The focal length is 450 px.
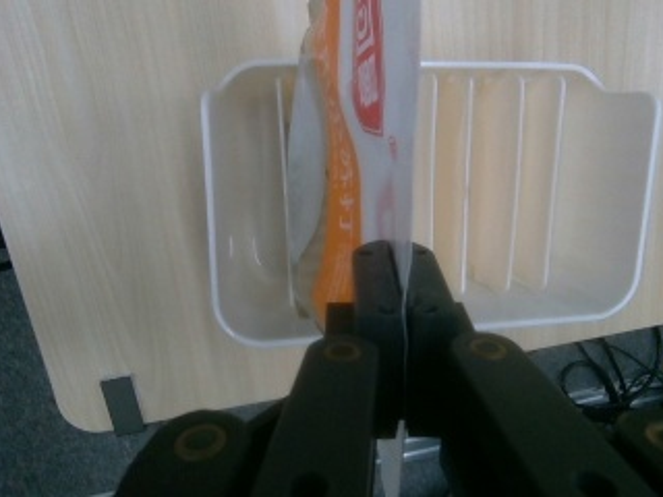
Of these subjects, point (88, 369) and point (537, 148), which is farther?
point (88, 369)

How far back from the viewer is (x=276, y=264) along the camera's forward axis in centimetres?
31.3

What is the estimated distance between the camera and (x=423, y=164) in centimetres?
30.9

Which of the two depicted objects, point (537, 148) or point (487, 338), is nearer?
point (487, 338)

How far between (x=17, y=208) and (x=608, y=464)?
33.3 centimetres

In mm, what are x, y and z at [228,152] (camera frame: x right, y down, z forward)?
(-66, -62, 294)

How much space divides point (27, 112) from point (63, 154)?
30mm

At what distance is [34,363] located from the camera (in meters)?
0.988

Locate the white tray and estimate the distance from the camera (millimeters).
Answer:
[572, 301], 270 millimeters

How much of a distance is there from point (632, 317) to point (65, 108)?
1.455ft

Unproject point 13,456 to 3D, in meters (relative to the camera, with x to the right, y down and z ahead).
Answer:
(-0.716, 0.470, 1.035)

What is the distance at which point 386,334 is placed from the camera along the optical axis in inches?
3.21

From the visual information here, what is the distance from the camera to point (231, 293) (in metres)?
0.270

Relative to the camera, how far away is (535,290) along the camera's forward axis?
293 millimetres

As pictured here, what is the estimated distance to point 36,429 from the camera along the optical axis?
1.026m

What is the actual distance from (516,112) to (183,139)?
21.5cm

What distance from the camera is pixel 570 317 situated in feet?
0.835

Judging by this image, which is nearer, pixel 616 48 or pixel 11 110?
pixel 11 110
